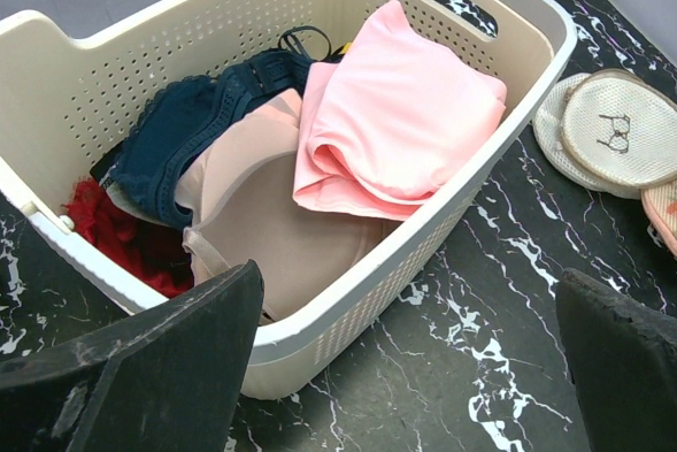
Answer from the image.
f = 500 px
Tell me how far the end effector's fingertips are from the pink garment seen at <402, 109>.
Around 25.3 cm, I'd say.

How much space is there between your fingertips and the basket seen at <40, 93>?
approx 30.5 cm

